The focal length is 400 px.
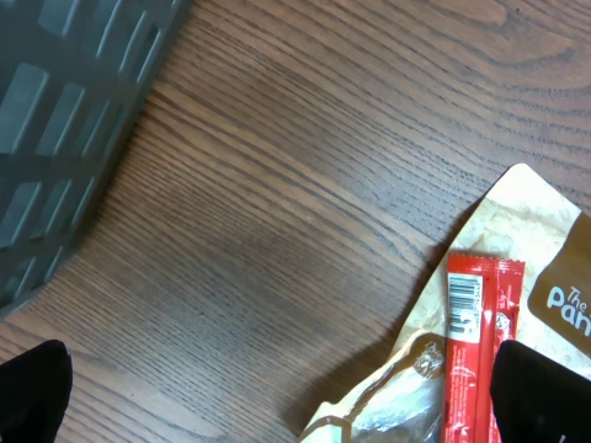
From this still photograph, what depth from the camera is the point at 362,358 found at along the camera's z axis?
0.23 meters

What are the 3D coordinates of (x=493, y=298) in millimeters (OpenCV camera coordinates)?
(95, 37, 197)

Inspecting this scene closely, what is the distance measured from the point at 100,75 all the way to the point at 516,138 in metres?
0.21

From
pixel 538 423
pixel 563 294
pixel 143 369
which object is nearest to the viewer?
pixel 538 423

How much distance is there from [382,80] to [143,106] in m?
0.13

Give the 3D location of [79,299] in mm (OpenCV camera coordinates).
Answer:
(-130, 47, 233)

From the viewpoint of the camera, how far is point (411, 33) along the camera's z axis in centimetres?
21.5

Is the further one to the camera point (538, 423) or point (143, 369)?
point (143, 369)

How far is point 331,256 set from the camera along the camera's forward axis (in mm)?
227

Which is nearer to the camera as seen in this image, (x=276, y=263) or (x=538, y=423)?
(x=538, y=423)

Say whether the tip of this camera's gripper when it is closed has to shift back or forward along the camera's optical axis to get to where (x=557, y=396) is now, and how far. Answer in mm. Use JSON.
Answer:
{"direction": "back", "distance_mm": 23}

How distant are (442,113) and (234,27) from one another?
0.401 ft

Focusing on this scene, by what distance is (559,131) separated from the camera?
218 millimetres

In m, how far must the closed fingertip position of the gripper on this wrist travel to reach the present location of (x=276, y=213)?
0.14

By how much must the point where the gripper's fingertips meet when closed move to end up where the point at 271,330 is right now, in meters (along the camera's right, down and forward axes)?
(-0.008, 0.029, 0.136)

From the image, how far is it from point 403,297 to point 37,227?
187 mm

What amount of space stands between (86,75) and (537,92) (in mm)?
218

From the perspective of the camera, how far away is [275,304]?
0.755 feet

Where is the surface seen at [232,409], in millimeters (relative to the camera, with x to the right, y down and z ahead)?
(-38, 113, 237)

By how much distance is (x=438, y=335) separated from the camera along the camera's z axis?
21.0cm

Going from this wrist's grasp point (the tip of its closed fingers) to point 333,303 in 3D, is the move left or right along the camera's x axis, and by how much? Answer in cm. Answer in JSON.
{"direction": "right", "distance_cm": 2.7}

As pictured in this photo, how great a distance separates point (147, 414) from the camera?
23.9 centimetres

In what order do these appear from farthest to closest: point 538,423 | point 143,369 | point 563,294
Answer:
point 143,369, point 563,294, point 538,423

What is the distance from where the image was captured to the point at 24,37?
0.10 metres

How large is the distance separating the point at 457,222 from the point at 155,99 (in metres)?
0.18

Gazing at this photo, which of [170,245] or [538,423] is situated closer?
[538,423]

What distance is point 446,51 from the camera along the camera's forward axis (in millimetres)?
216
